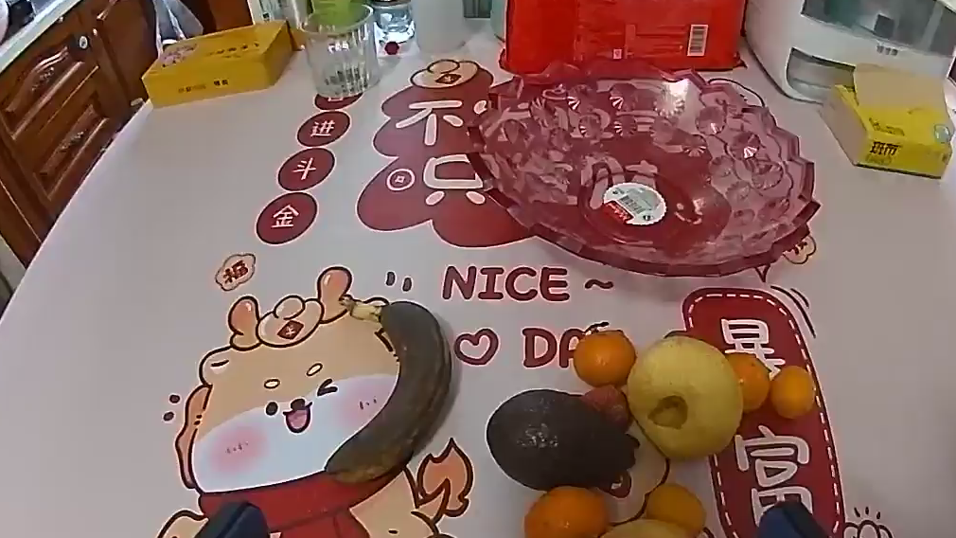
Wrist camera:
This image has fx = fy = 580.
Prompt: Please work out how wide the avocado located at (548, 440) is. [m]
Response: 0.075 meters

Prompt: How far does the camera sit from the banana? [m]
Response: 0.328 meters

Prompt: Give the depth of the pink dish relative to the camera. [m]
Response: 0.499 meters

